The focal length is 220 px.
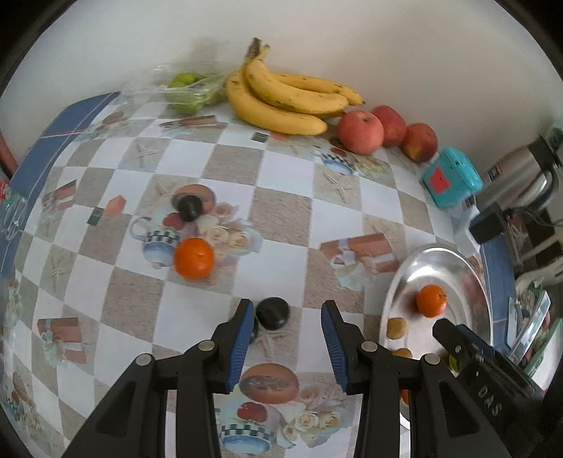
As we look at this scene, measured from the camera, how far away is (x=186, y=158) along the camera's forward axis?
23.9cm

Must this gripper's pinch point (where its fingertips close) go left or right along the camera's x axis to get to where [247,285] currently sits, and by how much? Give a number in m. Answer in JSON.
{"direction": "left", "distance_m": 0.035}

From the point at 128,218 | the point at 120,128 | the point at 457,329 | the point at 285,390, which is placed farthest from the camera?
the point at 120,128

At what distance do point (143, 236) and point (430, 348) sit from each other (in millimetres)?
359

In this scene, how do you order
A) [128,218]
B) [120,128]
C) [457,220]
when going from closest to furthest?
[128,218]
[120,128]
[457,220]

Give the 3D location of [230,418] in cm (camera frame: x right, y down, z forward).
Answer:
(-4.9, 15.1, 14.4)

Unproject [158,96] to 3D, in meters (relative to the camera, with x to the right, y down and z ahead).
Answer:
(-0.201, -0.240, 0.237)

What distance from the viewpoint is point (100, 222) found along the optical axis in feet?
0.612

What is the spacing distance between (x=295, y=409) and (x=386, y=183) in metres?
0.313

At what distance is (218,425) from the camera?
5.43 inches

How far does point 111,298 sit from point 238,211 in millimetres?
167

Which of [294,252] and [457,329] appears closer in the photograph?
[457,329]

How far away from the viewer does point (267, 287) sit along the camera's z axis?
0.659 feet

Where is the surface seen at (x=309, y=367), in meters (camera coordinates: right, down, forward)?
(0.023, 0.111, 0.178)

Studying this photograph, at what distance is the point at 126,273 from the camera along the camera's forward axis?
17.5 centimetres

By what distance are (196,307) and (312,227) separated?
0.472 feet

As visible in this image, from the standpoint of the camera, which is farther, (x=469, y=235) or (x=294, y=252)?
(x=469, y=235)

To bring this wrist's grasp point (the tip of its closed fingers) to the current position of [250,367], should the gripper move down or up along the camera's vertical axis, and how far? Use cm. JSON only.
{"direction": "down", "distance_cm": 7.0}

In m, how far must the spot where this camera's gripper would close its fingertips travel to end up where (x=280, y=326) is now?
0.053

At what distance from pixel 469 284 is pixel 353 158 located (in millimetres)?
262

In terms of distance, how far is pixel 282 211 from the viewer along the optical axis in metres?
0.234

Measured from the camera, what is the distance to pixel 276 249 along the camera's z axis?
0.216 metres

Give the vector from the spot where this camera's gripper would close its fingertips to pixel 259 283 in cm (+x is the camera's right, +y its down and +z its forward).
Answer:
(-2.4, -0.2, 7.1)

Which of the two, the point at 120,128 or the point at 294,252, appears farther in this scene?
the point at 120,128

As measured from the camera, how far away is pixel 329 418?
0.159 metres

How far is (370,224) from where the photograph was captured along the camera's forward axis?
25.1cm

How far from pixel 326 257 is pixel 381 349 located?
0.505 ft
